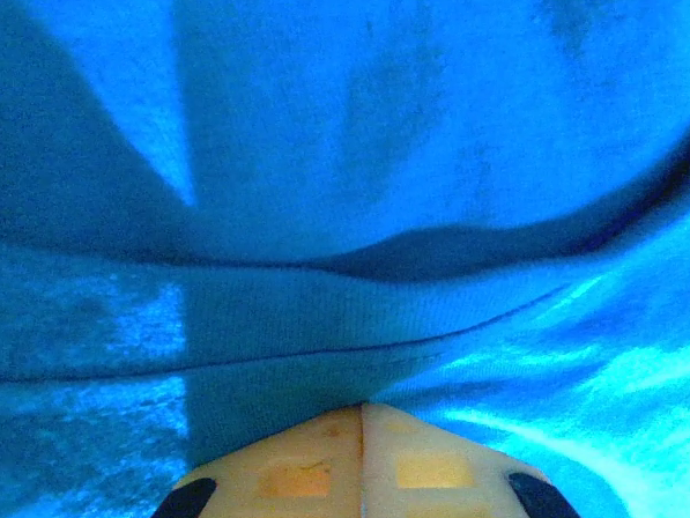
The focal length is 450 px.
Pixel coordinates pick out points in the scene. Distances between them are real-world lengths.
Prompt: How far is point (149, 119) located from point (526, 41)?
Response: 5.9 cm.

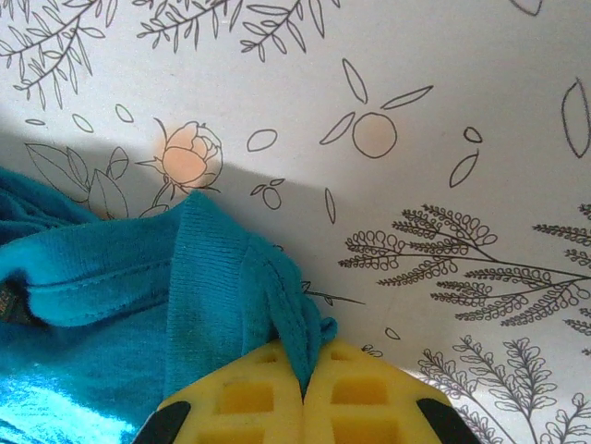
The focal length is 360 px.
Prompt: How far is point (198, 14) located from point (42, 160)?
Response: 7.1 cm.

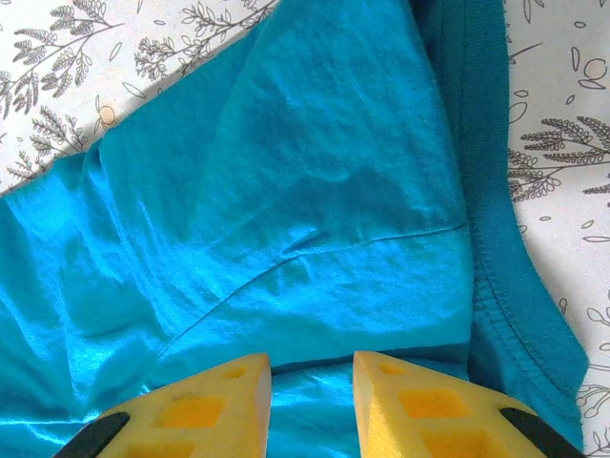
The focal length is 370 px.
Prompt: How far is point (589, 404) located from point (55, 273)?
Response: 27.2 cm.

